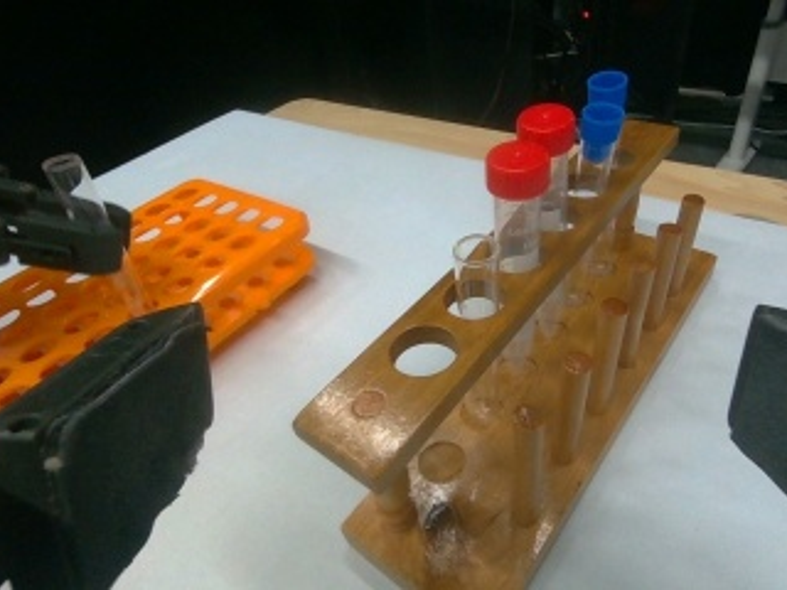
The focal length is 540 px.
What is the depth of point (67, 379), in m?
0.06
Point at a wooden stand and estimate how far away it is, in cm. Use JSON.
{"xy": [475, 542], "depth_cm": 19.5}
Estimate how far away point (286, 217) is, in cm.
32.9
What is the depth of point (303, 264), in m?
0.34
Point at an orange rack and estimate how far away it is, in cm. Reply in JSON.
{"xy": [222, 254], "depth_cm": 30.7}
